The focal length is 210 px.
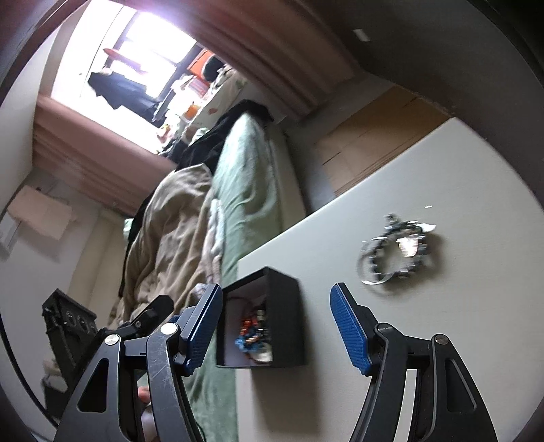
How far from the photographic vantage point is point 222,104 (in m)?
1.330

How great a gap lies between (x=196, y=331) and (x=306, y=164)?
3.886 feet

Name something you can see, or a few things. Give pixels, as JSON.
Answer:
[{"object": "silver bracelet", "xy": [394, 252]}]

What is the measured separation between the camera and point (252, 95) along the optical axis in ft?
4.201

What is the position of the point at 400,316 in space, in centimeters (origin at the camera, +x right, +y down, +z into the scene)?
(11.6, 7.6, 15.8)

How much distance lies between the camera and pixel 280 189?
764mm

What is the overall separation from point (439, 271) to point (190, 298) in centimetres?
43.0

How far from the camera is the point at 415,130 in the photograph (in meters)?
0.671

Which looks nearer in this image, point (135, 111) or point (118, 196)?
point (135, 111)

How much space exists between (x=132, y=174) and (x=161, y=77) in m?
1.293

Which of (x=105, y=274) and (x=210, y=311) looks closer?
(x=210, y=311)

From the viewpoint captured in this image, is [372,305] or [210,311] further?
[372,305]

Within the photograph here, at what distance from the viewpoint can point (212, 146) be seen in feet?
3.227

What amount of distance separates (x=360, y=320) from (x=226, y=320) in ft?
0.767

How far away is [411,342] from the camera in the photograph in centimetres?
6.5

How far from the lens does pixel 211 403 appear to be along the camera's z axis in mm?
277

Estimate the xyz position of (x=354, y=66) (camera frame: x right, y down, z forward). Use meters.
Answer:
(0.562, -1.180, 1.044)

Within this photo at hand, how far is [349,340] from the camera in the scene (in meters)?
0.081
